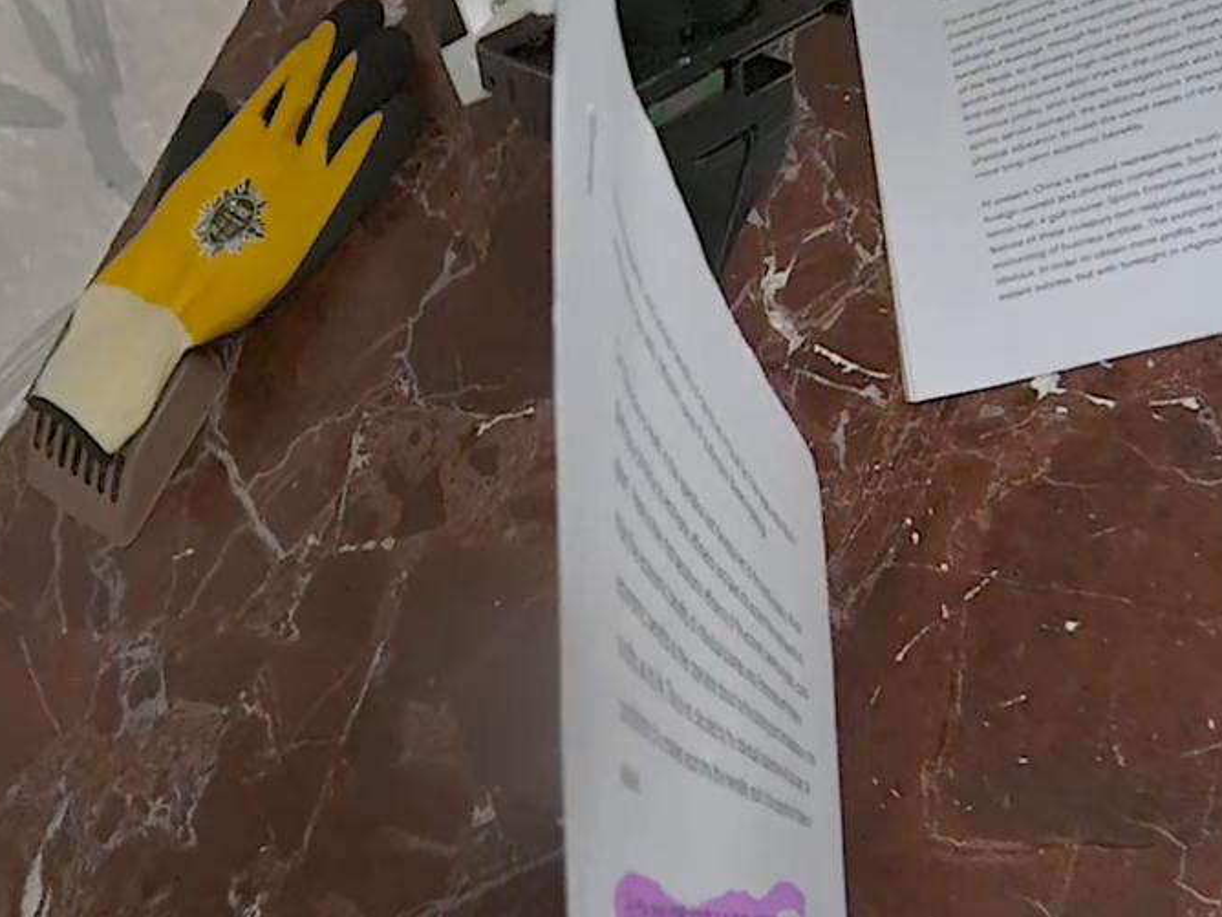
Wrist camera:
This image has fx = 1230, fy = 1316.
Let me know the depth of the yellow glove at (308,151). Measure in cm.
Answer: 59.5
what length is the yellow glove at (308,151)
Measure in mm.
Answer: 232
